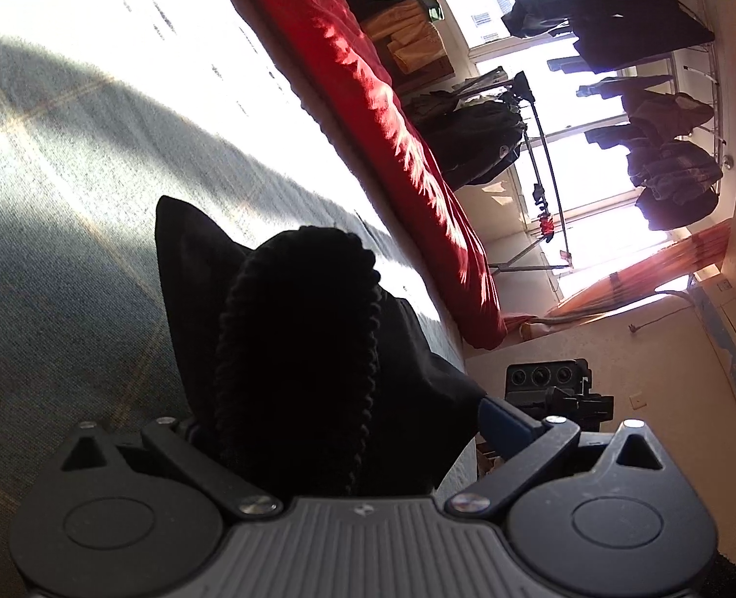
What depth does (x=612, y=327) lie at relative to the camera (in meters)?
1.864

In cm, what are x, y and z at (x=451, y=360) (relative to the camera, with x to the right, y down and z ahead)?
(21.9, 15.8, 92.5)

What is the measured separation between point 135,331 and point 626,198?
11.577 feet

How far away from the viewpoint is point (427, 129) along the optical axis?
1.784 metres

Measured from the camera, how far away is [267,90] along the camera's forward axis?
424 mm

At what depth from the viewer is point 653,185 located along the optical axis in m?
1.490

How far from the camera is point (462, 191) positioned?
2680mm

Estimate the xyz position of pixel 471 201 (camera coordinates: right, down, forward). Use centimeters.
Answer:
(82.3, -77.5, 274.8)

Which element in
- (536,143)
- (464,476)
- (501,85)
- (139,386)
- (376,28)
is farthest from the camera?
(536,143)

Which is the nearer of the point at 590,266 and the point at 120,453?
the point at 120,453

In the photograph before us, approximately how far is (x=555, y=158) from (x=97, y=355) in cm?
303.5

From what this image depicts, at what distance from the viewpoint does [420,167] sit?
2.739ft

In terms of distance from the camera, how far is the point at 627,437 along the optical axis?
2.95 inches

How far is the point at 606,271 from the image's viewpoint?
223.6 cm

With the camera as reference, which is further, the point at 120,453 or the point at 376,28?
the point at 376,28

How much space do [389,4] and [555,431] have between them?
1.870m

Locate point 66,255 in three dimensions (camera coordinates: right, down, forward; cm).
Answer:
(-15.2, -2.4, 13.6)

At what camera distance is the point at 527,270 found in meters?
2.560

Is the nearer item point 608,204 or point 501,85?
point 501,85

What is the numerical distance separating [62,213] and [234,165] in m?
0.190

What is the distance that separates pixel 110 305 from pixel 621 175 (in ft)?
11.235

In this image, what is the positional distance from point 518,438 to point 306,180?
1.375 ft

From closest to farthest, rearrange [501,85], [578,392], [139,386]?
1. [139,386]
2. [578,392]
3. [501,85]
